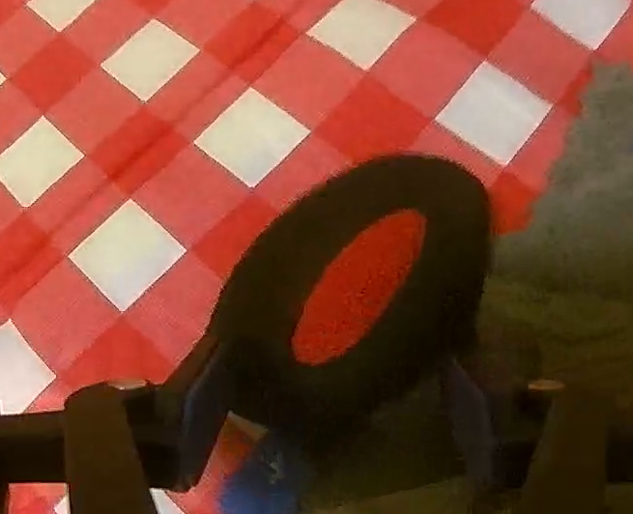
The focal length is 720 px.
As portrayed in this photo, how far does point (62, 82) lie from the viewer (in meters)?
0.242

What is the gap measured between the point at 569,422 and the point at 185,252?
0.143 metres

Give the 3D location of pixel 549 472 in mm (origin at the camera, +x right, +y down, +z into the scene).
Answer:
(27, 26, 78)

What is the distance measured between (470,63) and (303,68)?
5.5 cm

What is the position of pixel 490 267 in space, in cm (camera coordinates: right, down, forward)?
(4.3, 0.3, 17.7)

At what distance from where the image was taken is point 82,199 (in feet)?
0.726

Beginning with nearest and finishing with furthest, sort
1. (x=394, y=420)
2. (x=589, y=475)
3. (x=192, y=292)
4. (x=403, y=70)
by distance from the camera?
(x=589, y=475), (x=394, y=420), (x=192, y=292), (x=403, y=70)

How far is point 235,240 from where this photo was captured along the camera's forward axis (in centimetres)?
21.0

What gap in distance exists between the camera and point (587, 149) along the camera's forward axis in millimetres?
205

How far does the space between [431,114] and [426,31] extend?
0.033 metres

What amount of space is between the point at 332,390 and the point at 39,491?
0.090 metres

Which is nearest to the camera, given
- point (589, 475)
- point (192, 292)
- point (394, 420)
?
point (589, 475)

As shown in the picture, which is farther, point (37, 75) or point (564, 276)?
point (37, 75)

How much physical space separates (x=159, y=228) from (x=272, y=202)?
0.035 m

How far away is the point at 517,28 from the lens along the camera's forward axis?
0.226 m

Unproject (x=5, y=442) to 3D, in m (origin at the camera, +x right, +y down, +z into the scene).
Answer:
(-0.042, 0.026, 0.089)

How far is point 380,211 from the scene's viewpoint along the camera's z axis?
0.186m

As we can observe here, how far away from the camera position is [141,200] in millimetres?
219

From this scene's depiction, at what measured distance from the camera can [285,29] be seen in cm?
23.8

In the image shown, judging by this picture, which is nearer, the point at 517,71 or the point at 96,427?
the point at 96,427

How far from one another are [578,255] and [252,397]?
89 mm

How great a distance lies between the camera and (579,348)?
169 millimetres

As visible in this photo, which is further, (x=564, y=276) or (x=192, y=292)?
(x=192, y=292)
